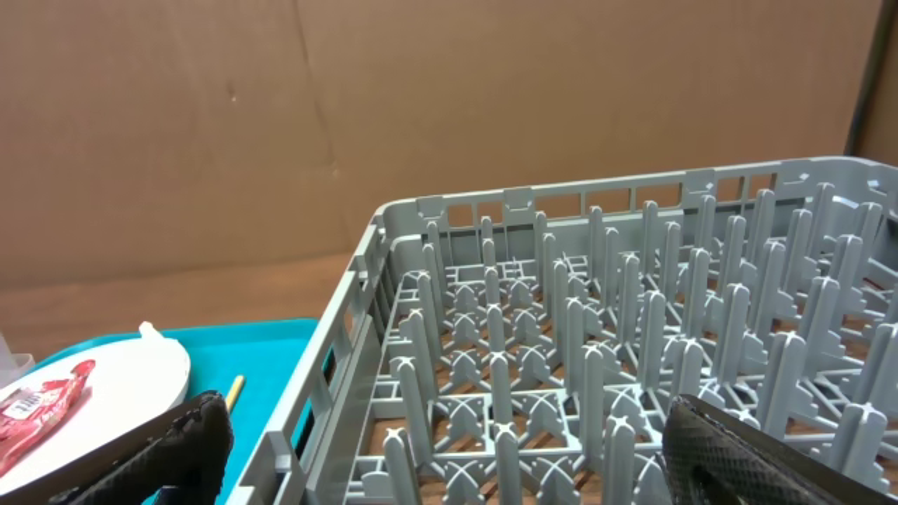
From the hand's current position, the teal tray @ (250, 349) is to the left.
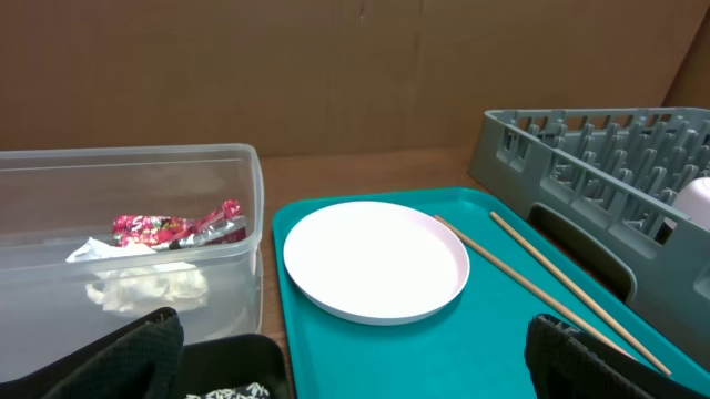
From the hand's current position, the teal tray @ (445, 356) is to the right.
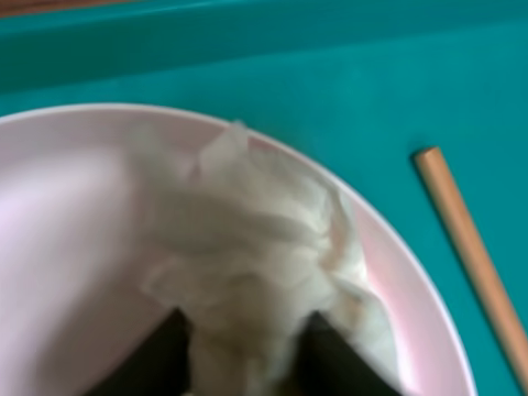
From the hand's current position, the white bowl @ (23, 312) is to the left.
